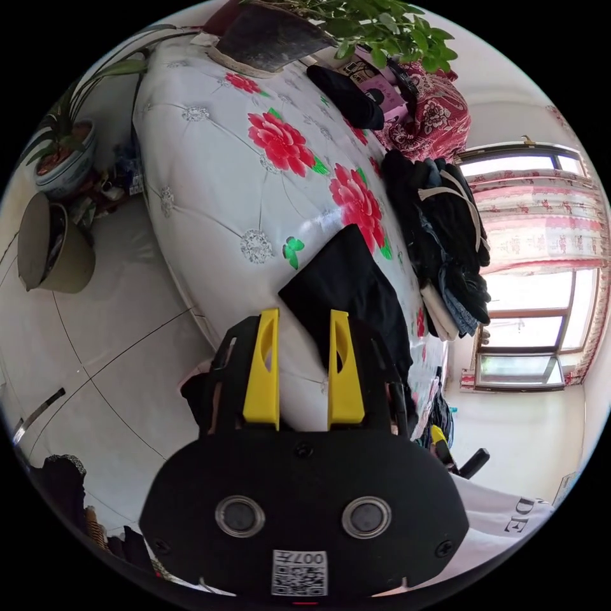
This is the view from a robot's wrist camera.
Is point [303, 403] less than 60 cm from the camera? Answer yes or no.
Yes.
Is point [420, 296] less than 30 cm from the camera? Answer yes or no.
No.
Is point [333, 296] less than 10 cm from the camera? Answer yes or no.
No.
